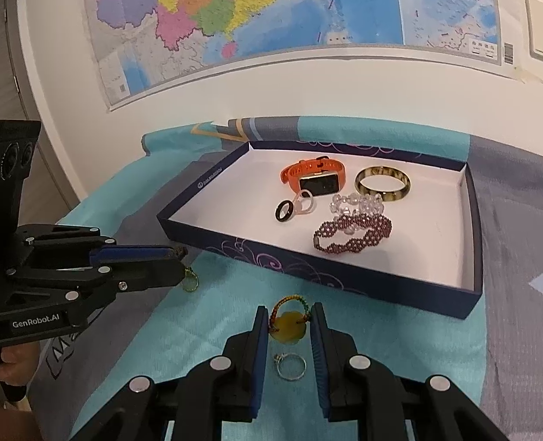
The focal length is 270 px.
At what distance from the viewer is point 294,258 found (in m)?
0.186

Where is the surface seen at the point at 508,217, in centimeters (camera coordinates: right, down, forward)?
(24.3, -1.1, 19.2)

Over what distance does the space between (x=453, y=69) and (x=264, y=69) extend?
284mm

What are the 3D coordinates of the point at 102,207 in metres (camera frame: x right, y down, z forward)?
(-0.305, -0.031, 0.406)

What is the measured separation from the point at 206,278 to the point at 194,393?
6.58 inches

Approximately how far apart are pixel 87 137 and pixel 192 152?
697mm

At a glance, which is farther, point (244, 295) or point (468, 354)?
point (244, 295)

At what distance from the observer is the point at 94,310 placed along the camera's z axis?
4.06 inches

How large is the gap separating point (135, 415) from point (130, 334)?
0.554 feet

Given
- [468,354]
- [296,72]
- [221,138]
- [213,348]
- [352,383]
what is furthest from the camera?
[221,138]

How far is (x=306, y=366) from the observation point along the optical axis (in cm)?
14.3

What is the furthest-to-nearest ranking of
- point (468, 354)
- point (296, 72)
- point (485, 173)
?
point (296, 72)
point (485, 173)
point (468, 354)

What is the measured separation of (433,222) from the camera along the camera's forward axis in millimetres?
214

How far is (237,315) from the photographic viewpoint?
0.609 ft

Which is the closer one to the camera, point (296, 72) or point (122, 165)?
point (296, 72)

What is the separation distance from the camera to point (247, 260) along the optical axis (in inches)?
8.79

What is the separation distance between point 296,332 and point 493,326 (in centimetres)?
14.3

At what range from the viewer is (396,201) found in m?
0.247

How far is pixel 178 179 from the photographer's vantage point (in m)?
0.401

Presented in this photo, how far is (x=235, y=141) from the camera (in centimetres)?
47.7

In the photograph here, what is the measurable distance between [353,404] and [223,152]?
435 millimetres

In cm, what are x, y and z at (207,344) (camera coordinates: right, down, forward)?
(-4.7, 8.7, 17.0)

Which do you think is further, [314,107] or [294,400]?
[314,107]
